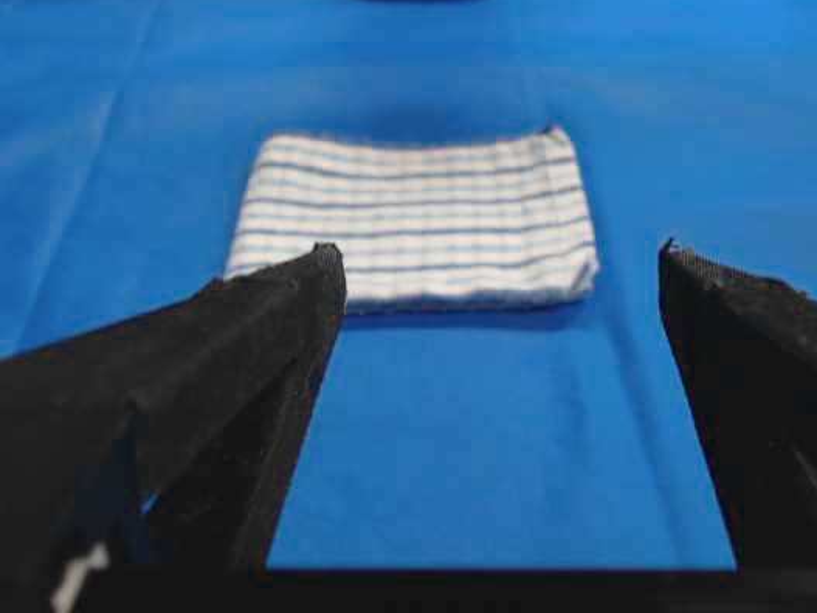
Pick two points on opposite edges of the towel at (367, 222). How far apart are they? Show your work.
Real span ≈ 18.4 cm
Endpoints: (238, 225), (590, 217)
Span in pixels = √((590 - 238)² + (225 - 217)²) = 352 px
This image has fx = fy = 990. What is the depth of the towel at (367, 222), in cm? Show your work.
Depth = focal length × real span / span in pixels = 990 × 18.4 / 352 = 51.8 cm
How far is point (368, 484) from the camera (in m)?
0.403
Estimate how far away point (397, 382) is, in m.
0.446
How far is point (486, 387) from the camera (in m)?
0.443
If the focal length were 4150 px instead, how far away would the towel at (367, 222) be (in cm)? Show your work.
Depth = focal length × real span / span in pixels = 4150 × 18.4 / 352 = 216.9 cm
